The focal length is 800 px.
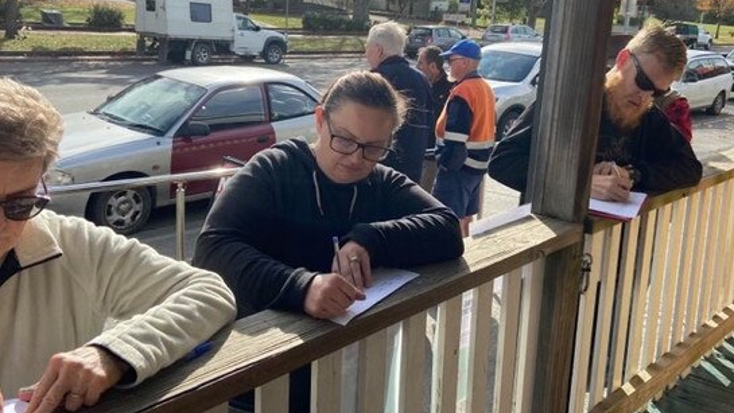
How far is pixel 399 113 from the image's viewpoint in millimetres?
2223

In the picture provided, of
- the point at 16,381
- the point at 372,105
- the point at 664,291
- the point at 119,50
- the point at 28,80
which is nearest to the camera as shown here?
the point at 16,381

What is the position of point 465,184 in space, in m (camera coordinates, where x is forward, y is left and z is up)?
(5.94, -0.73, 0.16)

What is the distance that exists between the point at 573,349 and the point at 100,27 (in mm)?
32427

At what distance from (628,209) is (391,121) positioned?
99 centimetres

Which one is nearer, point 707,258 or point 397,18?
point 707,258

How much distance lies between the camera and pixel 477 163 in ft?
19.4

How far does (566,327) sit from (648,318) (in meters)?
0.89

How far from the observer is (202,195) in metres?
7.77

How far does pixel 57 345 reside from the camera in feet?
5.50

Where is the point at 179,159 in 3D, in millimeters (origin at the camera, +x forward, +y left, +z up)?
(7328, 1720, 433)

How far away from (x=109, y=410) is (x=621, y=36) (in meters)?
5.61

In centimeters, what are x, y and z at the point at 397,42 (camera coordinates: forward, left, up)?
(564, -22, 116)

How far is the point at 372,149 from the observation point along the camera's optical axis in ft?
6.93

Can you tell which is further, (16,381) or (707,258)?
(707,258)

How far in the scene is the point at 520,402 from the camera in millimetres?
2561

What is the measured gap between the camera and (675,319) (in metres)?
3.52

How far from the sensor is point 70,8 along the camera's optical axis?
3650cm

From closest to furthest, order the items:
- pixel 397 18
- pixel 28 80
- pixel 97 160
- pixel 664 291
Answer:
pixel 664 291 → pixel 97 160 → pixel 28 80 → pixel 397 18

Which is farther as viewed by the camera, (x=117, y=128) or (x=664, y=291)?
(x=117, y=128)

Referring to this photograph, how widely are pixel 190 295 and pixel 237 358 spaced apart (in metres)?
0.17

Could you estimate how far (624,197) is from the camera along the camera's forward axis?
2.74 meters

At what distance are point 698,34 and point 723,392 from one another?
40.3 m
